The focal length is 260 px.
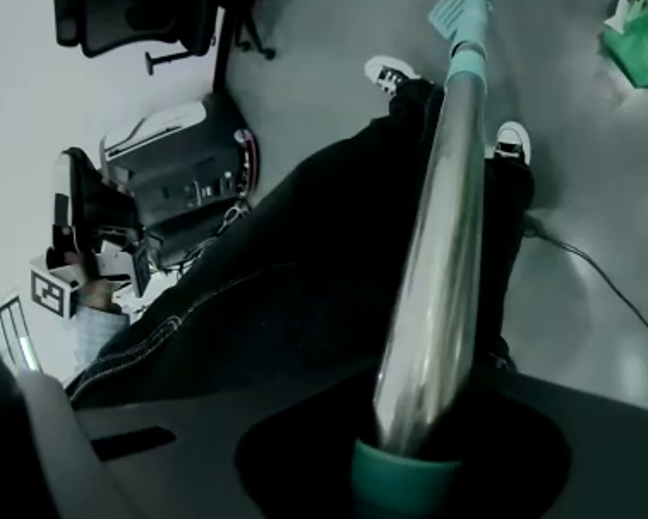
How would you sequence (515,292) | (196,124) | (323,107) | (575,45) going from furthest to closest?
(196,124)
(323,107)
(515,292)
(575,45)

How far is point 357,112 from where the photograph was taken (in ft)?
3.265

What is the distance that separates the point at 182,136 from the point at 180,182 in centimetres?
33.2

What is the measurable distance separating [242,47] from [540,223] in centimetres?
200.2

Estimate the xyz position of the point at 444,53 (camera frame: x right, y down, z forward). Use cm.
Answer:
(32.8, -63.9, 58.9)

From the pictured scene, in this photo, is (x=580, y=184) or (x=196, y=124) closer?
(x=580, y=184)

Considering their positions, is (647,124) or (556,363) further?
(556,363)

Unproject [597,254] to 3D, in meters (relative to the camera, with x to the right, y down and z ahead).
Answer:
(0.748, 0.011, 0.464)

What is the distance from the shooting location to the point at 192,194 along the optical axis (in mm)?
1942

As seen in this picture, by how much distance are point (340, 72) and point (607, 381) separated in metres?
1.678

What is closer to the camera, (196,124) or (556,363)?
(556,363)

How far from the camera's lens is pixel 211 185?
6.507 ft

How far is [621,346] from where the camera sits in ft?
1.560

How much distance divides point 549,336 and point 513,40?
100.5 cm

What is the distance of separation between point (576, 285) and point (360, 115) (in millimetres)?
1042

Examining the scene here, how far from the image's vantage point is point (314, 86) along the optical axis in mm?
1140

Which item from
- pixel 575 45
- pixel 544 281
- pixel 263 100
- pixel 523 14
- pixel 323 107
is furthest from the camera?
pixel 263 100

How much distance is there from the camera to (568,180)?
0.462 meters

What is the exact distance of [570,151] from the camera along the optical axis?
426 millimetres

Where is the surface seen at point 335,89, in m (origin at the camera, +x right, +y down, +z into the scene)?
(0.007, -0.753, 1.041)

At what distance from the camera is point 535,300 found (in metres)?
0.693

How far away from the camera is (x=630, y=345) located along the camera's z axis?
0.448 m

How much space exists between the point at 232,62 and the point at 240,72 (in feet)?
0.607
